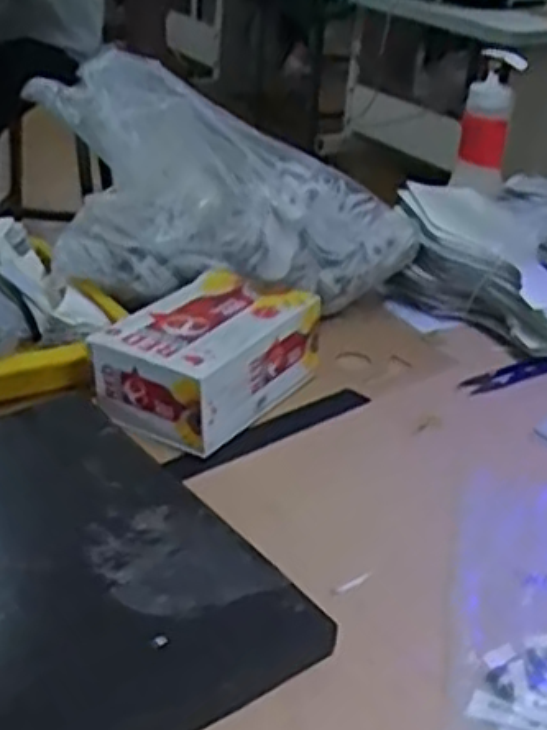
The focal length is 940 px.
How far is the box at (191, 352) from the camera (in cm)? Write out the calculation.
Opposite edges: (109, 416), (318, 297)
True span ≈ 18.9 cm
Span in the image = sqrt((318 - 109)^2 + (416 - 297)^2) = 241 px
Distance from the camera = focal length * true span / span in the image = 940 * 18.9 / 241 = 73.7 cm
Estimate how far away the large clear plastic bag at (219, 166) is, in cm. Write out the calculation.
Opposite edges: (25, 87), (371, 293)
True span ≈ 33.5 cm
Span in the image = sqrt((371 - 25)^2 + (293 - 87)^2) = 403 px
Distance from the camera = focal length * true span / span in the image = 940 * 33.5 / 403 = 78.1 cm
